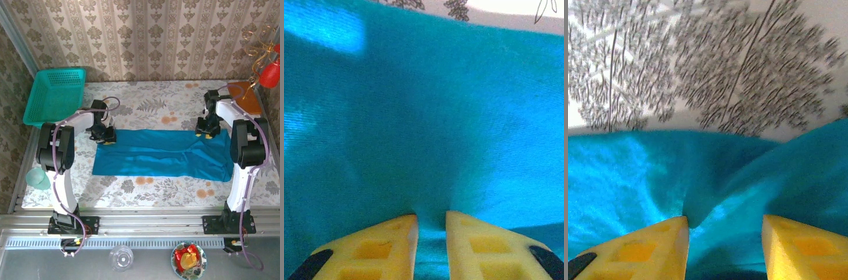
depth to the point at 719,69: 8.7 centimetres
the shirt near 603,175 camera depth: 11.4 centimetres
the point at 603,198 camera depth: 12.0 centimetres
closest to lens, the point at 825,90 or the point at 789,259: The point at 789,259
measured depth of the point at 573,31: 9.2 centimetres
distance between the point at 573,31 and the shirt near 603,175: 6.4 centimetres
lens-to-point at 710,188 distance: 9.9 centimetres
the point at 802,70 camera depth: 8.2 centimetres
